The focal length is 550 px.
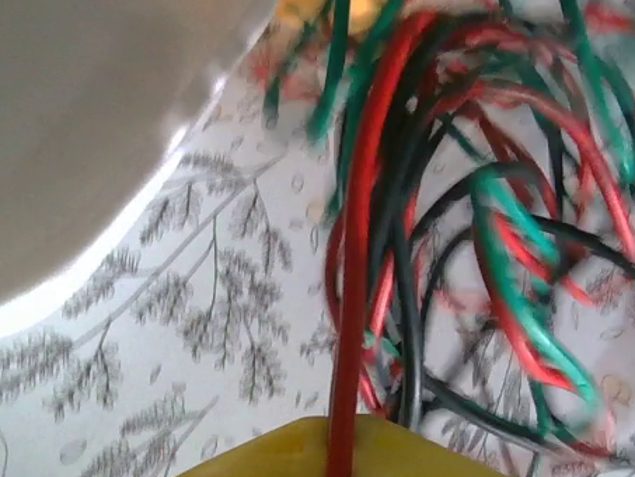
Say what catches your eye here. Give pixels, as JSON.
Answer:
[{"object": "red cable", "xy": [360, 232]}]

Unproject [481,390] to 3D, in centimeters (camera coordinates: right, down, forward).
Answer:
(5.8, 5.4, 19.1)

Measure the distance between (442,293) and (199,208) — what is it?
0.304 feet

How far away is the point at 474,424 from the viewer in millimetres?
186

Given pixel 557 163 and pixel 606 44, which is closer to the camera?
pixel 557 163

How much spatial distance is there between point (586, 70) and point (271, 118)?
16.3 centimetres

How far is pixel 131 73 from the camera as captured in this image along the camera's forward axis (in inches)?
7.69

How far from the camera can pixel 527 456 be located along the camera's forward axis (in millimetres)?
187

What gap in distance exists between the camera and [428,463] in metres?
0.073

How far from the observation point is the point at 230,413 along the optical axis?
16.5 centimetres

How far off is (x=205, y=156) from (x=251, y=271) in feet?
0.148

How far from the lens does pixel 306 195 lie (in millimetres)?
200

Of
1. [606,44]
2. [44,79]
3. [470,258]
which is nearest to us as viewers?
[44,79]

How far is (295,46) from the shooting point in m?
0.225

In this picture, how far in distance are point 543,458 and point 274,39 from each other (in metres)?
0.189

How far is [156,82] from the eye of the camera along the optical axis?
0.198 meters

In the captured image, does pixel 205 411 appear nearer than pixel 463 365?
Yes

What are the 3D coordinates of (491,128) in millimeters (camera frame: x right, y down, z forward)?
(75, -47, 234)
